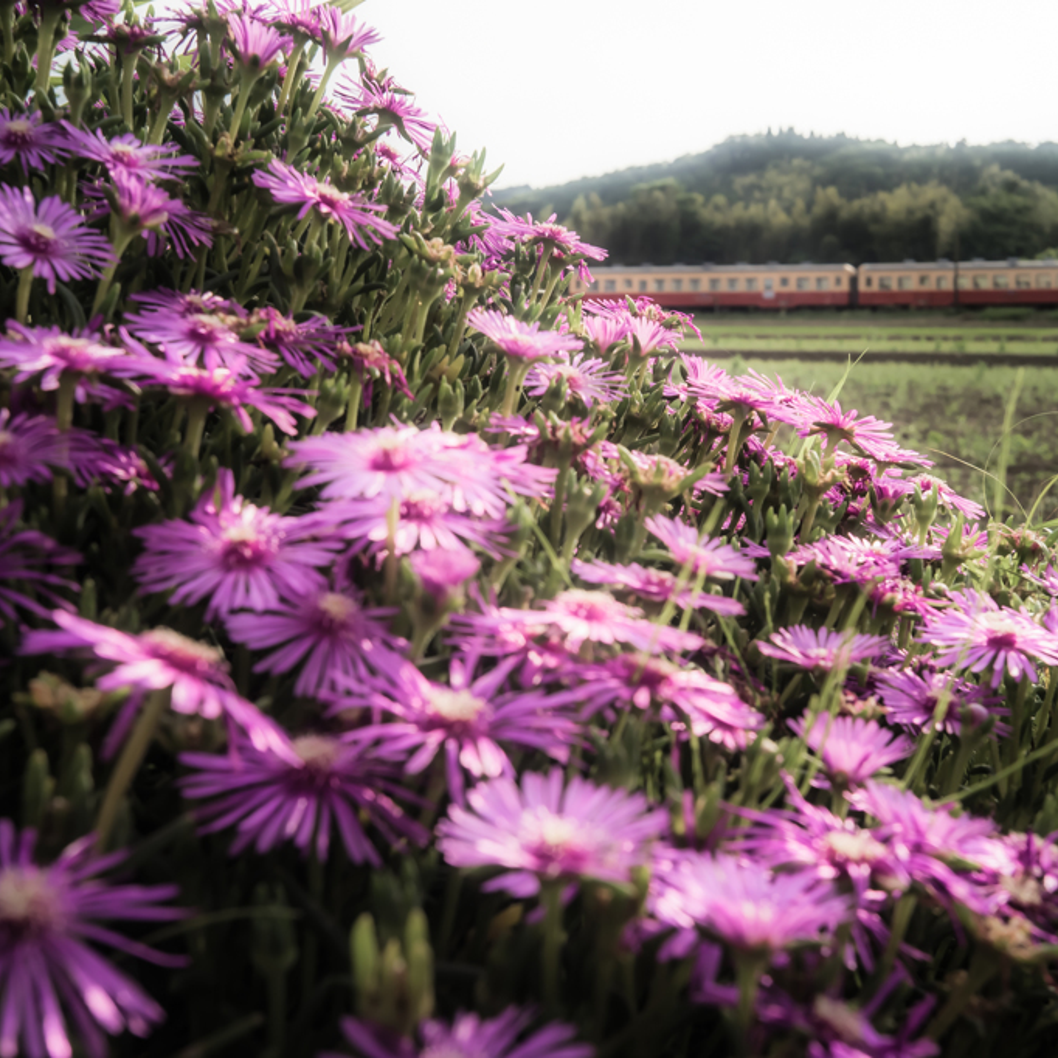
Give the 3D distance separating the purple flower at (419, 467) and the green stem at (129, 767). About 0.086 metres.
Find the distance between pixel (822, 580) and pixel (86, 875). 0.221 metres or so.
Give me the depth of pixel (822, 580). Looks like 0.315 metres.
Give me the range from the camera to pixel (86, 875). The camera is 0.161 metres from pixel (86, 875).
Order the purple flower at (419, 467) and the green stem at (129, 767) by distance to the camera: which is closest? The green stem.
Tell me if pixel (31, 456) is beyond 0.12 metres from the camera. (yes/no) yes
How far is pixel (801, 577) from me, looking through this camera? Estimated at 0.311 metres.
